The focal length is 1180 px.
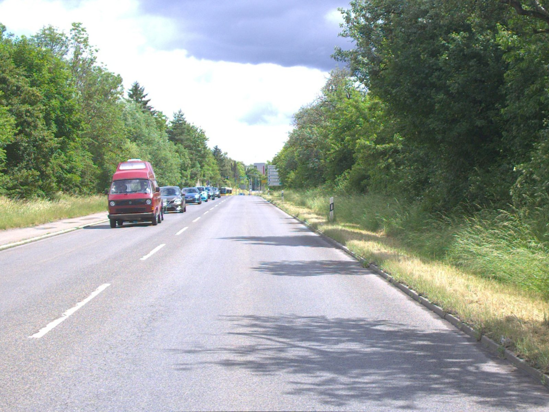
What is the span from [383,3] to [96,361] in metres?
24.3

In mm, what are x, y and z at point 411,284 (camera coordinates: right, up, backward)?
(2023, -1140, -17328)

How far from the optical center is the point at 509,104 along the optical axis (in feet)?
89.4

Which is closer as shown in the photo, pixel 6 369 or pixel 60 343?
pixel 6 369

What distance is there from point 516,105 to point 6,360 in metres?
19.8

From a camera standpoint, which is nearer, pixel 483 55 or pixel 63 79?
pixel 483 55

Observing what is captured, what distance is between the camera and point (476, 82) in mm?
28214

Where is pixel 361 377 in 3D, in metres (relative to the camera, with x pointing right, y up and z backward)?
(0.70, -1.37, -9.45)

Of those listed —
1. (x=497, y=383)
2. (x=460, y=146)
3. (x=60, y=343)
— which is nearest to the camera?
(x=497, y=383)

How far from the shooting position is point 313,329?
12478mm

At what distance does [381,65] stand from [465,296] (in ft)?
58.9

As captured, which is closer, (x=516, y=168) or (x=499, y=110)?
(x=516, y=168)

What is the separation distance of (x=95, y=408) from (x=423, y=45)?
2495 centimetres

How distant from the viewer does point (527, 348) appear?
10.0 metres

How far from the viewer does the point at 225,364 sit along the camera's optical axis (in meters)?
9.89

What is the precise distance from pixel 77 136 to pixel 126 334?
201ft

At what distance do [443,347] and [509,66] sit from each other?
1774 cm

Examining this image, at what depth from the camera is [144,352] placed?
10669mm

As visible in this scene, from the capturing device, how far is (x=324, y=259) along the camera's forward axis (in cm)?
2385

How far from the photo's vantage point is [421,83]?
29.9 metres

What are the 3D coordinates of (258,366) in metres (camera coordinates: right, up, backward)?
(-0.13, -1.34, -9.89)

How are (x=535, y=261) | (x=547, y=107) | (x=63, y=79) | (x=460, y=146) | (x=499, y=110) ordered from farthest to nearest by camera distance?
(x=63, y=79)
(x=460, y=146)
(x=499, y=110)
(x=547, y=107)
(x=535, y=261)

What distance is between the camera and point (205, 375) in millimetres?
9358
